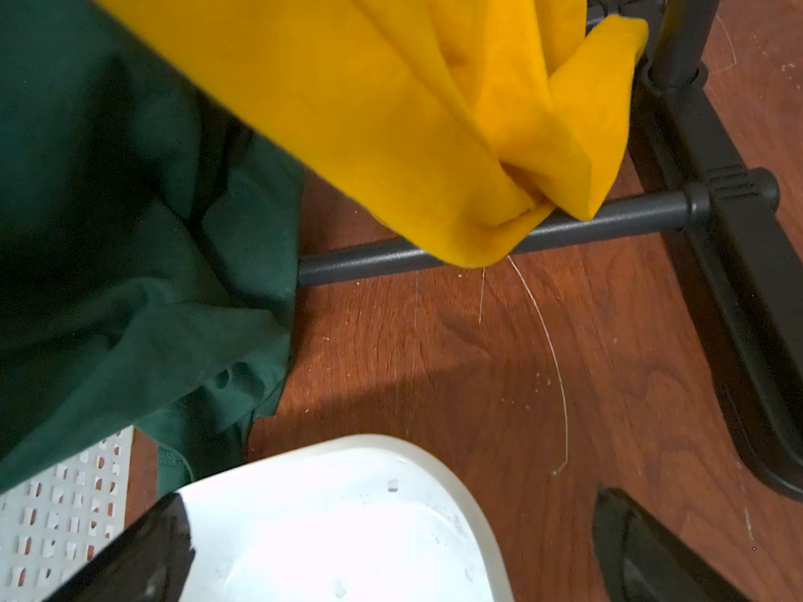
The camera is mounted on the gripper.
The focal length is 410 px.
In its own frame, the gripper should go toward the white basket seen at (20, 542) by 0.157m left and 0.079m down.
